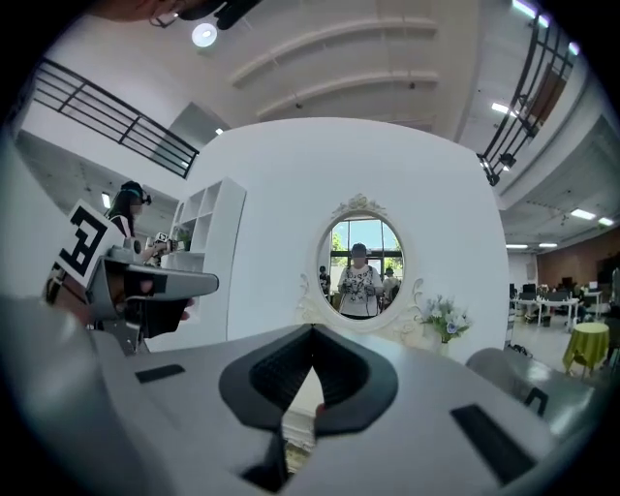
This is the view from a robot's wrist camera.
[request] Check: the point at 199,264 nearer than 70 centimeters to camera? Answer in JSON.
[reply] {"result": false}
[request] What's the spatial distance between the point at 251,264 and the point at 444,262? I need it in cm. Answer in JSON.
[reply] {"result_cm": 119.5}
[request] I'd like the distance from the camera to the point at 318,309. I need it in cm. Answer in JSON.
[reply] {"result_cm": 75.9}
